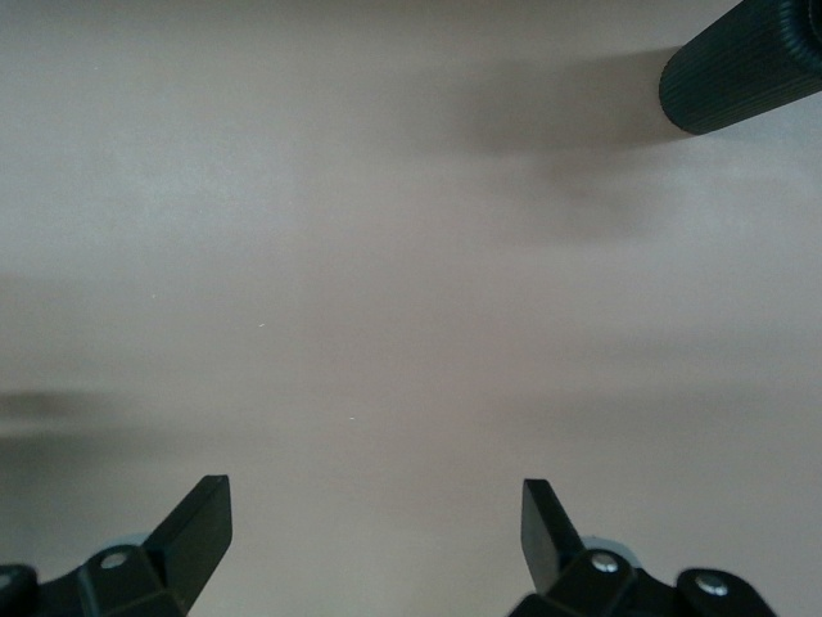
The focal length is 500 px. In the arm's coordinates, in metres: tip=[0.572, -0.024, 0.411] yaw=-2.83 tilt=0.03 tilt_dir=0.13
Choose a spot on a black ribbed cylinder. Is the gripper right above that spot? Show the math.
Black ribbed cylinder: at (745, 71)
Where the gripper would land: (412, 322)
Offset right in the picture ≈ 0.273 m
Offset up in the picture ≈ 0.221 m
Picture right, in the arm's axes = (cos(yaw), sin(yaw)) = (cos(-2.83), sin(-2.83)) = (-0.952, -0.307)
Picture up, in the arm's axes = (-sin(yaw), cos(yaw)) = (0.307, -0.952)
Move = offset right * picture right + offset up * picture up = 0.273 * (-0.952, -0.307) + 0.221 * (0.307, -0.952) = (-0.192, -0.294) m
New position = tip + move = (0.572, -0.024) + (-0.192, -0.294) = (0.380, -0.318) m
Distance to move = sqrt((-0.192)^2 + (-0.294)^2) = 0.351 m
Lined up (within 0.02 m)? 0.351 >= 0.02, so no
